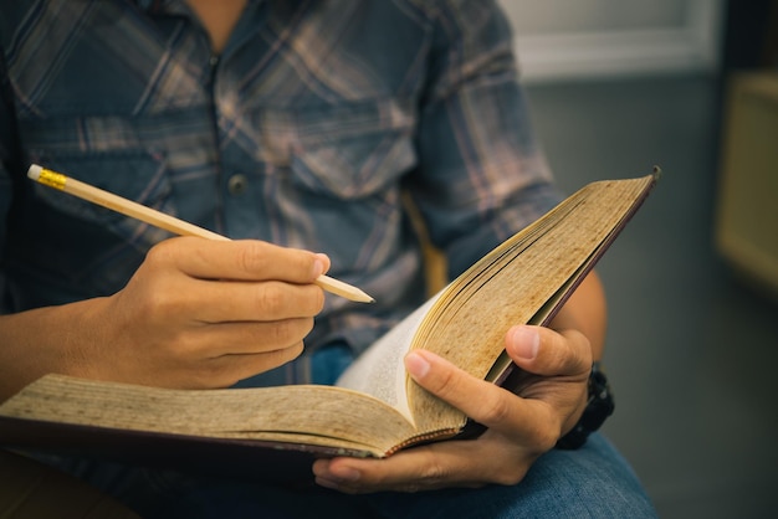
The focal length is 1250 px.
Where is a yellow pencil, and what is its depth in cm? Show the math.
Location: (164, 221)
Edge pixels: (27, 171), (373, 301)
Size in pixels = sqrt((373 - 27)^2 + (301 - 171)^2) = 370 px
Physical size ≈ 16.6 cm
Distance from the camera = focal length * physical size / size in pixels = 1250 * 16.6 / 370 = 56.1 cm
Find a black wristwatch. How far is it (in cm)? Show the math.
Location: (592, 411)
Edge pixels: (573, 448), (604, 374)
Size in pixels = sqrt((604 - 573)^2 + (448 - 374)^2) = 80 px
Physical size ≈ 4.4 cm
Distance from the camera = focal length * physical size / size in pixels = 1250 * 4.4 / 80 = 68.8 cm
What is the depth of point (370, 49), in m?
0.80
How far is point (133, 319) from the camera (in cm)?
57.3
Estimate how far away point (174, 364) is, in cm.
58.1
